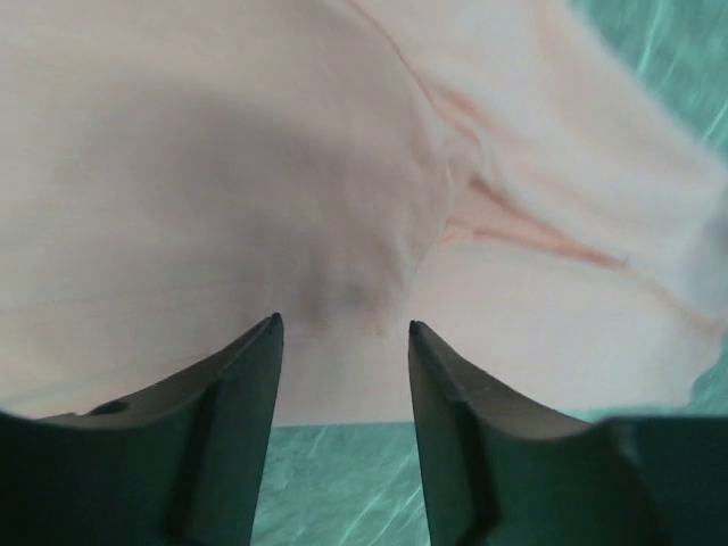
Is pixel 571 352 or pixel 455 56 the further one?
pixel 571 352

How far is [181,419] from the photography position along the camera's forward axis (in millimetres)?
68

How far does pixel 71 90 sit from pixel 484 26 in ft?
0.536

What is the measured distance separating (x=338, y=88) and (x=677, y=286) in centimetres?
35.2

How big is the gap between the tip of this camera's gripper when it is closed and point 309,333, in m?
0.060

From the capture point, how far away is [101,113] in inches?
5.46

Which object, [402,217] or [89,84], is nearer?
[89,84]

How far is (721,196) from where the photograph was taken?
35.7cm

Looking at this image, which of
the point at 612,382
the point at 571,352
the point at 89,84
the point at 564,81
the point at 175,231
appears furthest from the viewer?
the point at 612,382

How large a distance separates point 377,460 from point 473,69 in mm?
215

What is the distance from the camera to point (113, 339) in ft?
0.534

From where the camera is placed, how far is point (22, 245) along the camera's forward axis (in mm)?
141

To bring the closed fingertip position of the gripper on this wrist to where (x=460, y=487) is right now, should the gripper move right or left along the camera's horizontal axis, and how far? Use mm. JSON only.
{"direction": "right", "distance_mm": 21}

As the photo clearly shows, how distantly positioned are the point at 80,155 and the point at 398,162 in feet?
0.397

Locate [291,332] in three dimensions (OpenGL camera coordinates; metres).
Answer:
(-0.032, -0.026, -0.201)

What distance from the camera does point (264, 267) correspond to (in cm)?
18.3

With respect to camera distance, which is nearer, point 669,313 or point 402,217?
point 402,217

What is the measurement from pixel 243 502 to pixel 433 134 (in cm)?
16.4

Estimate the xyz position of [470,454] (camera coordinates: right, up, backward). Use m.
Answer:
(0.016, -0.026, -0.064)

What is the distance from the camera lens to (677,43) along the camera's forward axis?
0.264m

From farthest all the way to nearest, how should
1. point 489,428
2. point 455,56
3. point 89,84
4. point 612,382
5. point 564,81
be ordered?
point 612,382
point 564,81
point 455,56
point 89,84
point 489,428

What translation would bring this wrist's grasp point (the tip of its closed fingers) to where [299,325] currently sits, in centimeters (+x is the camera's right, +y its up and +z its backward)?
(-2.2, -0.5, -5.2)

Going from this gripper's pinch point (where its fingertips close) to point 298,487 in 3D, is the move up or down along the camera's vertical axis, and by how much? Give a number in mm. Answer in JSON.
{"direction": "down", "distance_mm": 96}

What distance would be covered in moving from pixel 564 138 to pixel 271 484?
242 mm

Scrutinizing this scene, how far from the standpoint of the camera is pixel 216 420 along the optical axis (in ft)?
0.273

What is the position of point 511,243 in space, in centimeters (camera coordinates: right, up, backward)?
(8.5, 1.8, -25.3)

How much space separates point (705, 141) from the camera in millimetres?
317
